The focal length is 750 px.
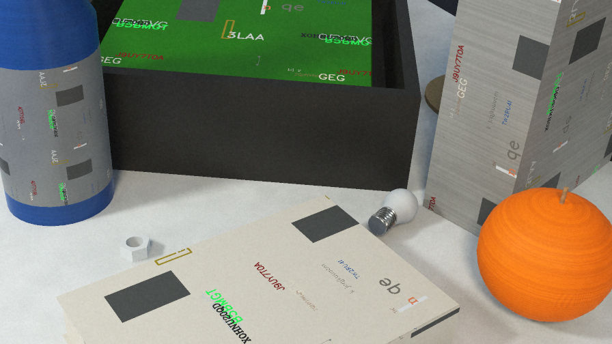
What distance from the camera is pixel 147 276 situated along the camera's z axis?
39.8 cm

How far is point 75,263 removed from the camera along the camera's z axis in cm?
44.5

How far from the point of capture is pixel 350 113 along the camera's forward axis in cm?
49.4

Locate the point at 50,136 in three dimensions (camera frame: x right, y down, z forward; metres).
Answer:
(-0.149, -0.021, 0.438)

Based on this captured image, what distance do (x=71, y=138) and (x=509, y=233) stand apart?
0.841 feet

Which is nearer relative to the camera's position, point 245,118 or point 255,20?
point 245,118

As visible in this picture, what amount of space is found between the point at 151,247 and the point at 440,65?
358 millimetres

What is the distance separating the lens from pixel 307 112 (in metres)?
0.50

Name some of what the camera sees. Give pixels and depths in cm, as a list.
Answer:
- bulb (394, 211): 47.8 cm

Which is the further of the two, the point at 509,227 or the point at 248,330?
the point at 509,227

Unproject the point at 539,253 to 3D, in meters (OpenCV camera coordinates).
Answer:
(0.120, 0.042, 0.387)

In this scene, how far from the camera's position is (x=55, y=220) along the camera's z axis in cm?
47.1

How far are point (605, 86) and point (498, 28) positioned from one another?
4.67 inches

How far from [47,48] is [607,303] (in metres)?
0.35

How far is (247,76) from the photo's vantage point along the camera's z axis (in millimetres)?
526

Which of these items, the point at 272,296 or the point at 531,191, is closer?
the point at 272,296

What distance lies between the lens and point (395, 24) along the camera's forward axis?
1.981 ft

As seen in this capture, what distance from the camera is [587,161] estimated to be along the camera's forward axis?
1.754 ft
